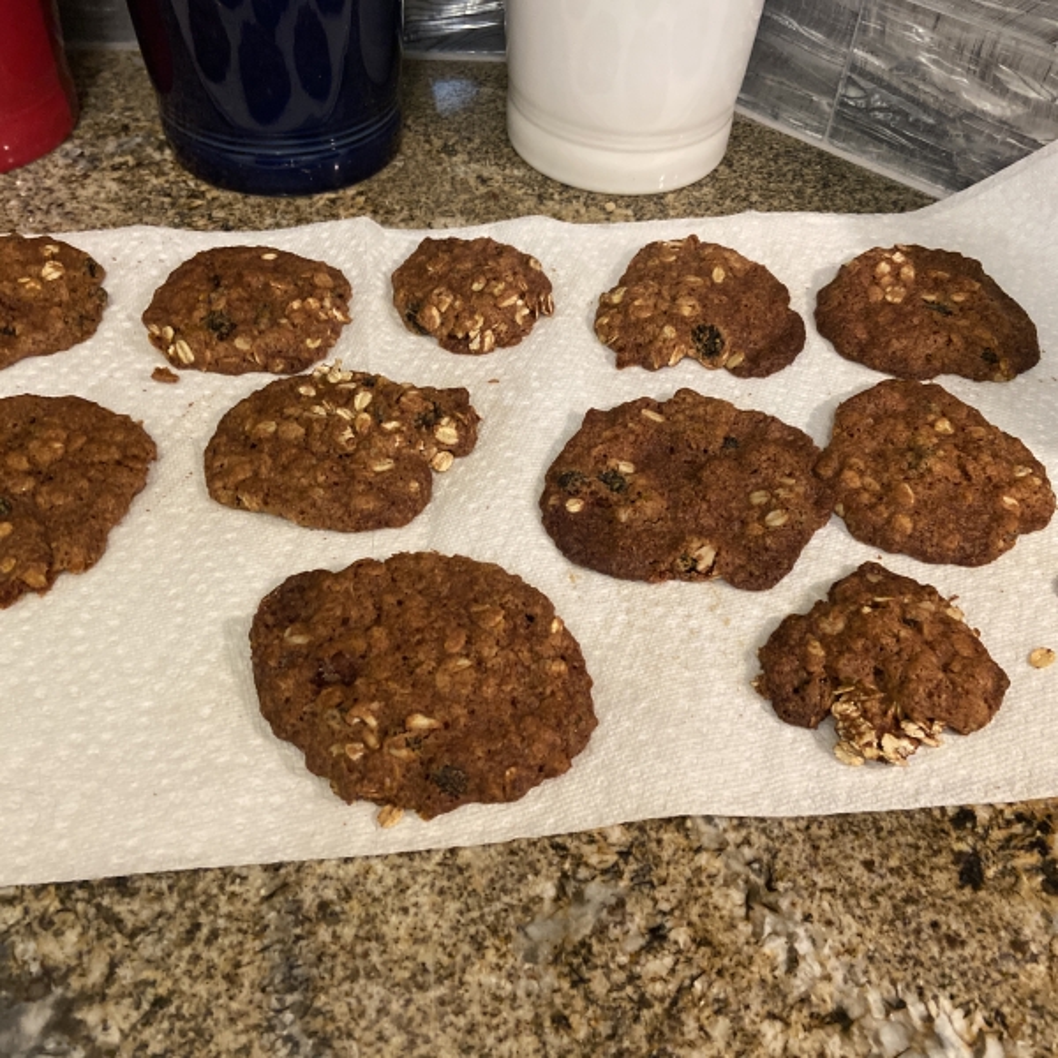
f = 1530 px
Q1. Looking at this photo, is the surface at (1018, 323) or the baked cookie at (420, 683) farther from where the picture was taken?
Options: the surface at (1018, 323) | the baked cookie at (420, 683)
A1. the surface at (1018, 323)

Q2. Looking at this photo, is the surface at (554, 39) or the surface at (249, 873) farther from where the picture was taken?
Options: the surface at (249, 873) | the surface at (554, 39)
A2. the surface at (554, 39)

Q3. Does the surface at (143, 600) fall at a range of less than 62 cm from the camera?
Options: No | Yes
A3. Yes

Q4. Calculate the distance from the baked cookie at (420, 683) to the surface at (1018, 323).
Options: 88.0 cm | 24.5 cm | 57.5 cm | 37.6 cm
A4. 24.5 cm

